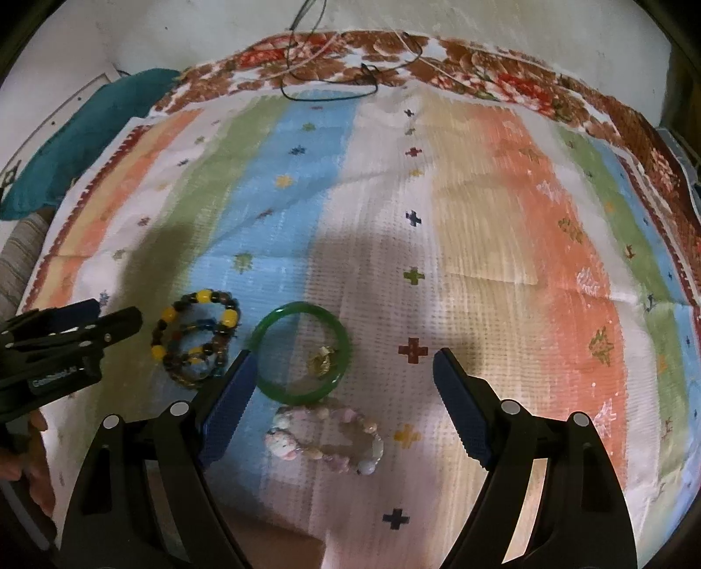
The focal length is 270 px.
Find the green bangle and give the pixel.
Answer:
[302, 352]

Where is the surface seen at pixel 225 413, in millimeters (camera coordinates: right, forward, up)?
(-43, 79, -44)

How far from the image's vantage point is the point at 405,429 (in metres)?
0.148

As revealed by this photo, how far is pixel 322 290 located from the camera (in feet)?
0.662

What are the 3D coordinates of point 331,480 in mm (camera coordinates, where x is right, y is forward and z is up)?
(-12, 135, -121)

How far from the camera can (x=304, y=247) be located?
220 millimetres

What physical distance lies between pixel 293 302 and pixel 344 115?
0.298m

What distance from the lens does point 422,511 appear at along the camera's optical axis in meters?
0.119

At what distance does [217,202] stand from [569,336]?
14.64 inches

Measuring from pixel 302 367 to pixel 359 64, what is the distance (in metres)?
0.626

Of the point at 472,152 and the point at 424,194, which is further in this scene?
the point at 472,152

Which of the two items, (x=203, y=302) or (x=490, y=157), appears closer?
(x=203, y=302)

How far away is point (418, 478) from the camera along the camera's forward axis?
13.1cm

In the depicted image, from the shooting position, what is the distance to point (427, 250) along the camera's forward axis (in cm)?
21.3

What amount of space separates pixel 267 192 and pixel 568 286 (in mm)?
317

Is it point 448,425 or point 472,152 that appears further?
point 472,152

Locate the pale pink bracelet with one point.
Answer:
(327, 438)

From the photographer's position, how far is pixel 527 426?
61 mm

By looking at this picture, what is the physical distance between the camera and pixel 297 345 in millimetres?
183
